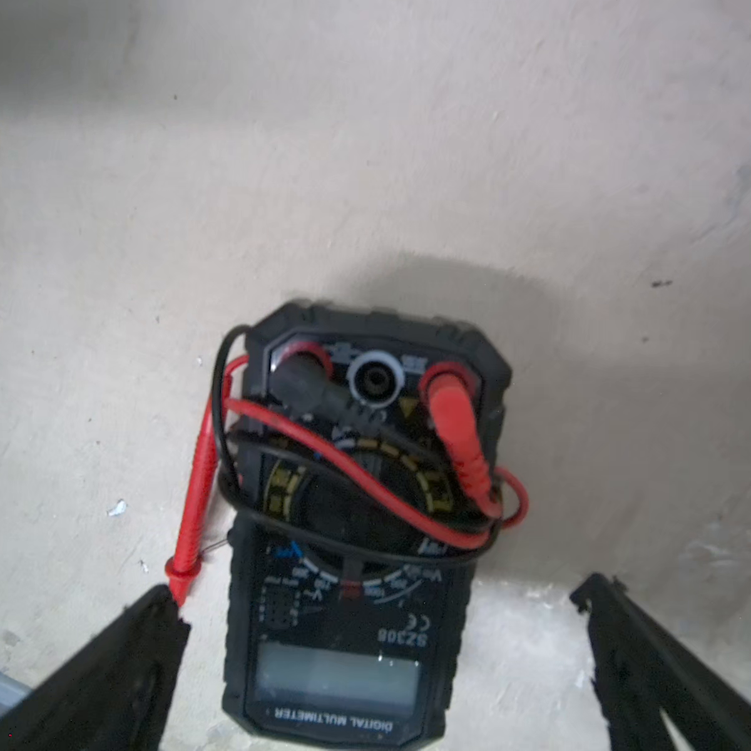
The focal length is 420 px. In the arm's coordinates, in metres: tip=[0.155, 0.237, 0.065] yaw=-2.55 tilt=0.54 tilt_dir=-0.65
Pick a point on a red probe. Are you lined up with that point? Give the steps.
Red probe: at (195, 506)
Where the gripper would land: (395, 582)
Error right in the picture ≈ -0.076 m
Error up in the picture ≈ 0.009 m
Picture right, in the arm's axes = (cos(yaw), sin(yaw)) = (cos(-2.55), sin(-2.55)) = (-0.830, -0.558)
Picture up, in the arm's axes = (-sin(yaw), cos(yaw)) = (0.558, -0.830)
Move = error right × picture right + error up × picture up = -0.076 × (-0.830, -0.558) + 0.009 × (0.558, -0.830) = (0.068, 0.035) m
Goal = tip + move = (0.155, 0.237) + (0.068, 0.035) = (0.223, 0.272) m
Length of the move = √(0.068² + 0.035²) = 0.076 m
Lined up (within 0.02 m)? 0.076 ≥ 0.02, so no
